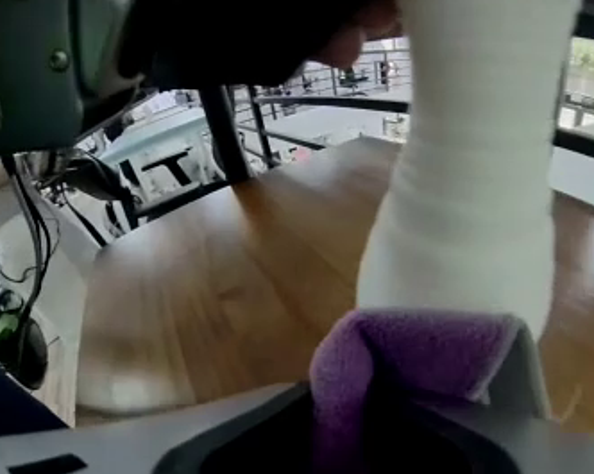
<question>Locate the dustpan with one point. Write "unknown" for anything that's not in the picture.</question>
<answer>unknown</answer>
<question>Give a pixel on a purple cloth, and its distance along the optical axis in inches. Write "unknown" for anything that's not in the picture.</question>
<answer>column 342, row 383, 3.5 inches</answer>
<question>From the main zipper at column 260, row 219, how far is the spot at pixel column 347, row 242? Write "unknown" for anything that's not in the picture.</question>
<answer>unknown</answer>
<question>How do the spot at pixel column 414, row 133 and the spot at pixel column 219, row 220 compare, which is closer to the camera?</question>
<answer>Going with the spot at pixel column 414, row 133.</answer>
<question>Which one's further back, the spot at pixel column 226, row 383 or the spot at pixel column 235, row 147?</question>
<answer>Looks like the spot at pixel column 235, row 147.</answer>
